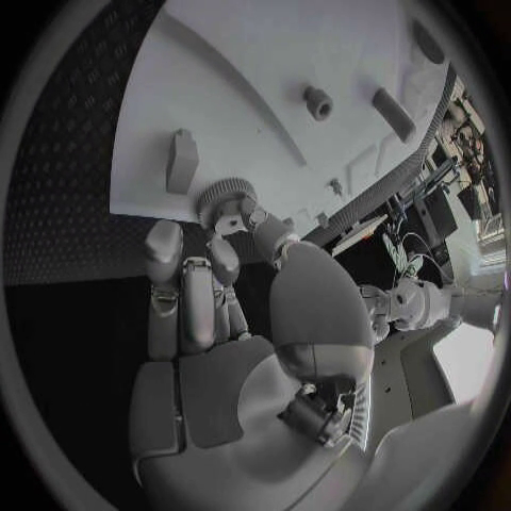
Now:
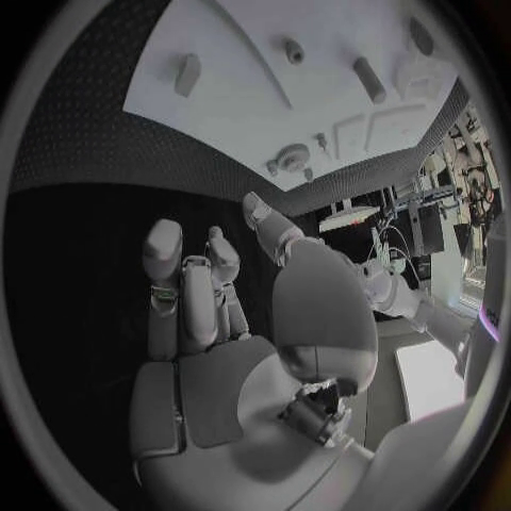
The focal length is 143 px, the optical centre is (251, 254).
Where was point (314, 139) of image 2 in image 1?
[328, 187]
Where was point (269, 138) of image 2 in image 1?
[283, 201]
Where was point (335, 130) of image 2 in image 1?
[348, 170]
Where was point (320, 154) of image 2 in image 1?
[334, 198]
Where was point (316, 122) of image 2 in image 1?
[330, 169]
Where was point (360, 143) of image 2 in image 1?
[371, 171]
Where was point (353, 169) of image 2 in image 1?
[363, 196]
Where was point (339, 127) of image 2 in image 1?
[352, 166]
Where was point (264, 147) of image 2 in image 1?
[278, 211]
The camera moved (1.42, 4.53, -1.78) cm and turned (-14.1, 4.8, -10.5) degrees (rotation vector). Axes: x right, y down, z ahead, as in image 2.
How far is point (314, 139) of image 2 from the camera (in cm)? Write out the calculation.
Match in image 1: (328, 187)
Lens distortion: too large to triangulate
Estimated depth ≈ 19.4 cm
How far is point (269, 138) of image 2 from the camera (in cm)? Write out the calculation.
Match in image 1: (283, 201)
Lens distortion: too large to triangulate
Estimated depth ≈ 18.4 cm
